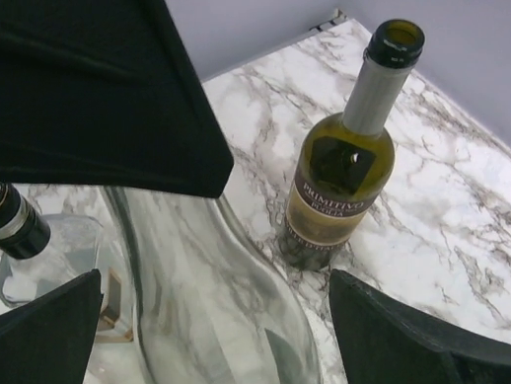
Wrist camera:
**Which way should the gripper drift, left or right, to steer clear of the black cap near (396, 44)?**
left

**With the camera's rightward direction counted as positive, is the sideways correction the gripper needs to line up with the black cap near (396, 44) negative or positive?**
positive

